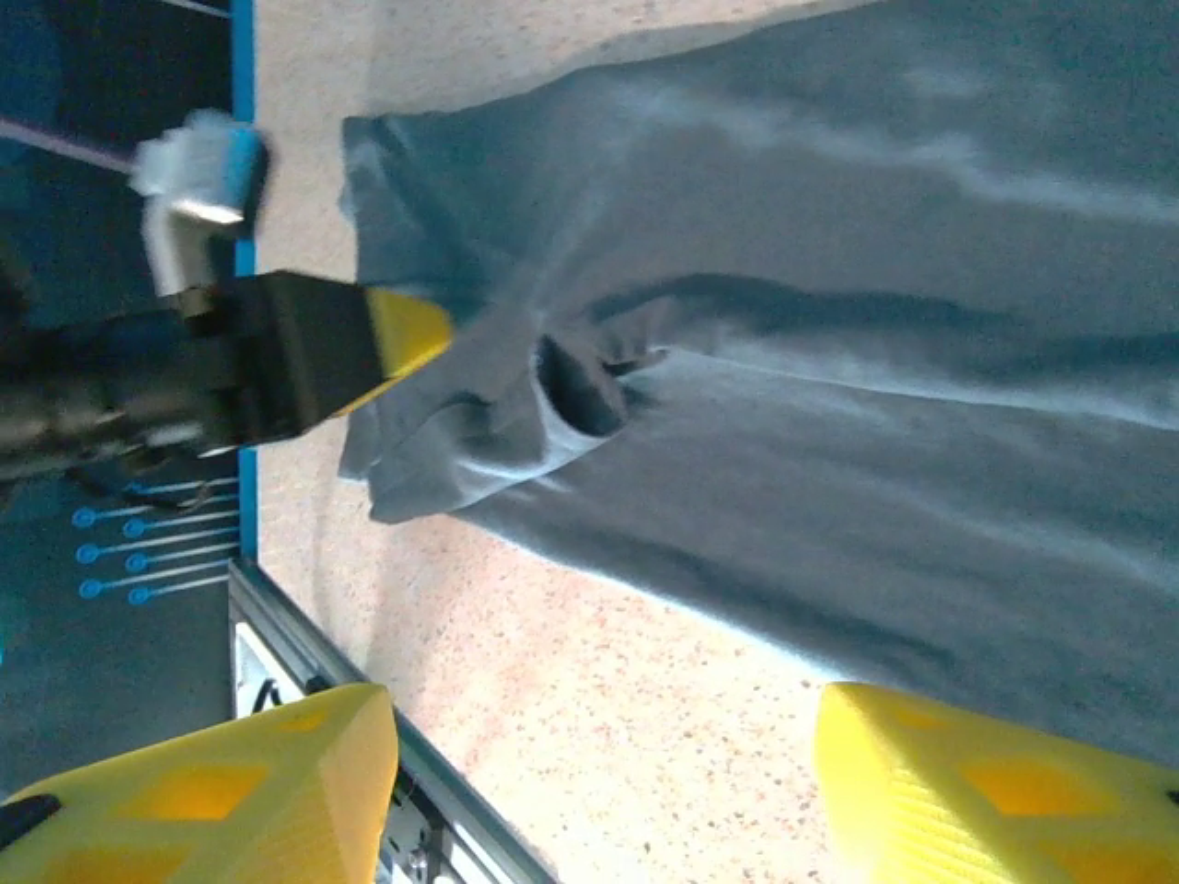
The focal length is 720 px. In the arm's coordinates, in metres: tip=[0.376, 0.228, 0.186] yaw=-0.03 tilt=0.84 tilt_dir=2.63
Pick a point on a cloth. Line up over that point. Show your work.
Cloth: pixel (807, 367)
Spot straight below the gripper: (1010, 517)
Error right in the image ≈ -0.059 m
Error up in the image ≈ 0.045 m
Image right, in the arm's axes = (cos(yaw), sin(yaw)) = (cos(-0.03), sin(-0.03)) = (1.000, -0.030)
Image up, in the arm's axes = (-sin(yaw), cos(yaw)) = (0.030, 1.000)
Move = error right × image right + error up × image up = -0.059 × (1.000, -0.030) + 0.045 × (0.030, 1.000) = (-0.058, 0.047) m
Goal = tip + move = (0.376, 0.228) + (-0.058, 0.047) = (0.318, 0.275) m
Distance to move = √((-0.058)² + 0.047²) = 0.075 m
Lined up to begin with (within 0.02 m)? 0.075 ≥ 0.02, so no
